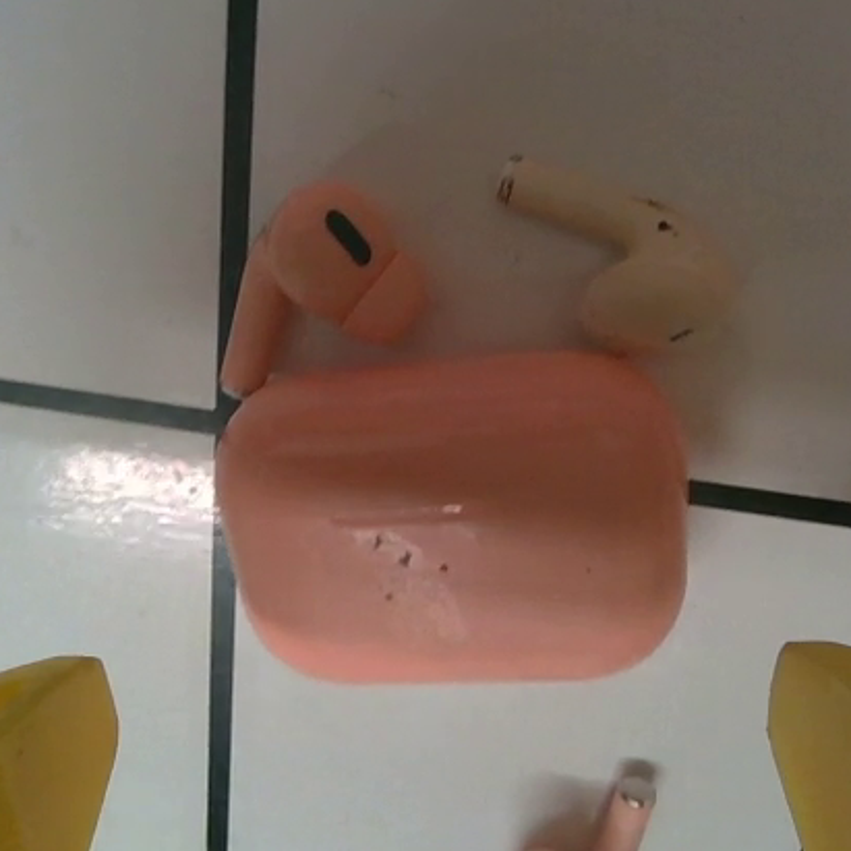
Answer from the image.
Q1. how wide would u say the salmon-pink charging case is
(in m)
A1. 0.058 metres

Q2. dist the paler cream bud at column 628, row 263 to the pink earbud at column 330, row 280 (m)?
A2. 0.036 metres

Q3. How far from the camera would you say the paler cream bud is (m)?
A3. 0.097 metres

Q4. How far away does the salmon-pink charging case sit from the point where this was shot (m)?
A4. 0.098 metres

